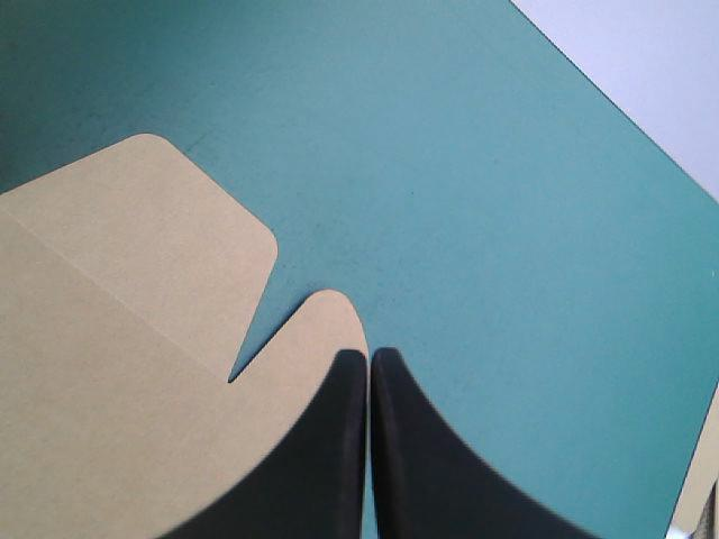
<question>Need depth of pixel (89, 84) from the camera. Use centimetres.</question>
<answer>35.8 cm</answer>
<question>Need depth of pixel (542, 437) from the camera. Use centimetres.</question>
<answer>45.6 cm</answer>
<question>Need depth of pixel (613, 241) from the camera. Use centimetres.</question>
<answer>51.7 cm</answer>
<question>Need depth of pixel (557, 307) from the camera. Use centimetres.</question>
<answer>48.1 cm</answer>
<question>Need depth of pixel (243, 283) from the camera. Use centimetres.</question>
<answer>37.9 cm</answer>
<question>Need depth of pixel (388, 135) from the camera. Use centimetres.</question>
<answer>43.9 cm</answer>
